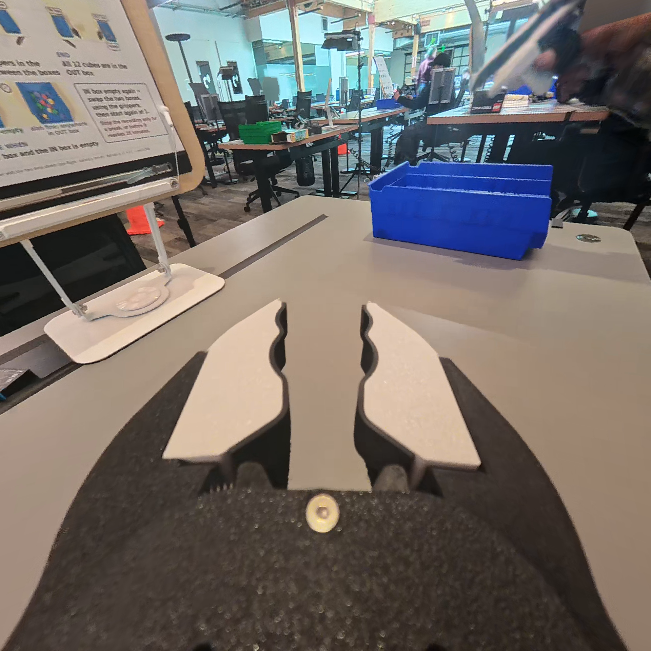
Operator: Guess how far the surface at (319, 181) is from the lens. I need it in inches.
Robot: ~157.0 in
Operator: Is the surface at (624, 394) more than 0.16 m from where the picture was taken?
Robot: yes
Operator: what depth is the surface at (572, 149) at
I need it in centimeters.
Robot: ~149.1 cm
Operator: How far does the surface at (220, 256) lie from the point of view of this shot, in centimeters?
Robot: ~55.0 cm
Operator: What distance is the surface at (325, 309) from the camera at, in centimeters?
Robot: ~38.8 cm
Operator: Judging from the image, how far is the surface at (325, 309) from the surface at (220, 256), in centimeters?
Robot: ~29.1 cm
